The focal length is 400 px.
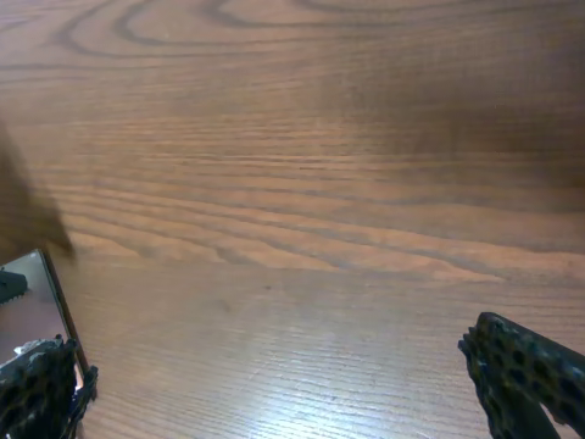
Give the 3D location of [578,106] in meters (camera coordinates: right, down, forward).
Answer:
(0.189, -0.075, 0.279)

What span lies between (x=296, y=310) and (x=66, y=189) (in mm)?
273

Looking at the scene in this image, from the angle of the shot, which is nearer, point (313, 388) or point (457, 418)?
point (457, 418)

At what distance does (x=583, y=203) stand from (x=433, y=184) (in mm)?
89

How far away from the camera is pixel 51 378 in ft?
0.27

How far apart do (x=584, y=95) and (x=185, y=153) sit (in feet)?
1.00

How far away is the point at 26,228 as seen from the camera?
1.300ft

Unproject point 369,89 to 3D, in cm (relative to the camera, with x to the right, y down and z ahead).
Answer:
(6.1, -10.4, 32.1)

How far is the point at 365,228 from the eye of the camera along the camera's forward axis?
11.84 inches

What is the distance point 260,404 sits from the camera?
29.5 cm

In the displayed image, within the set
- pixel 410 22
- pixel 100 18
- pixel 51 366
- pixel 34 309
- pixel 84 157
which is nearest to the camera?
pixel 51 366

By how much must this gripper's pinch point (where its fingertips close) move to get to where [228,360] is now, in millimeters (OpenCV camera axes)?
(-42, 77, 214)

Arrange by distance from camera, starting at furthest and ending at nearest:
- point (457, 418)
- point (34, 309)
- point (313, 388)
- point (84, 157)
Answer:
point (84, 157), point (34, 309), point (313, 388), point (457, 418)

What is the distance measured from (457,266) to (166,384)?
243 mm

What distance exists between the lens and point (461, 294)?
0.28m

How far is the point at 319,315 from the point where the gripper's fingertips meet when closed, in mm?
208

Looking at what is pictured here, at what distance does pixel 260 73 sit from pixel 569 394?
33.4 centimetres

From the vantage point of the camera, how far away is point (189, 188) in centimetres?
34.9

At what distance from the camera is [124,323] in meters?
0.34

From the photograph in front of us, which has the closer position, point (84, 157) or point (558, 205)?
point (558, 205)

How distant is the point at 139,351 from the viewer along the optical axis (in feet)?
1.09

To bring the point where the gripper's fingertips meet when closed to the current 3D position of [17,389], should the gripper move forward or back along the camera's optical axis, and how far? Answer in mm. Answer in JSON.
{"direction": "back", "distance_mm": 24}

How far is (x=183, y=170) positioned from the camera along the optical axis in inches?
13.97

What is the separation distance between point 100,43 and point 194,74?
138 millimetres

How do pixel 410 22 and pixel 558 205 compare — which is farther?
pixel 410 22

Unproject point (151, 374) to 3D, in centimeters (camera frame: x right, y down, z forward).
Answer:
(-11.9, 13.1, 32.4)

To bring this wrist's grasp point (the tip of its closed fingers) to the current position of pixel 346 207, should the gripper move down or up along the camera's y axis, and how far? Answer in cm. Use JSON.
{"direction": "up", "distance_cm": 4.3}
